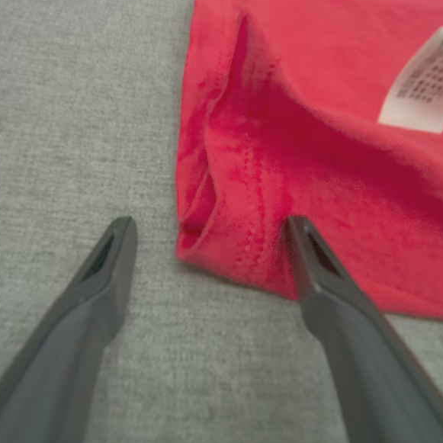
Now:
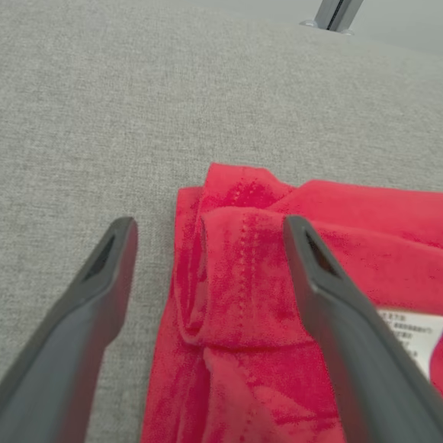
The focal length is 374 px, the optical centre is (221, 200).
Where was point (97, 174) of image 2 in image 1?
[90, 48]
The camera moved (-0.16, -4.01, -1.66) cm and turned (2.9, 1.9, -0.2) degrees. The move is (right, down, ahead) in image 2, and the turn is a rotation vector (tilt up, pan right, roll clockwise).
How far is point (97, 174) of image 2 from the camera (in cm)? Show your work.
Match in image 1: (90, 48)
Lens distortion: small
Without the rotation = (90, 48) rotated by (-2.9, -1.9, 0.2) degrees = (79, 67)
Disparity in y = 67 - 174 = -107 px
Pixels from centre = 67 - 200 = -133 px
Depth = (focal length · move down - pixels from centre · move ahead) / disparity = (374 · (-4.01) - (-133) · (-1.66)) / (-107) = (-1499.74 - 220.78) / (-107) = -1720.52 / (-107) = 16.1 cm
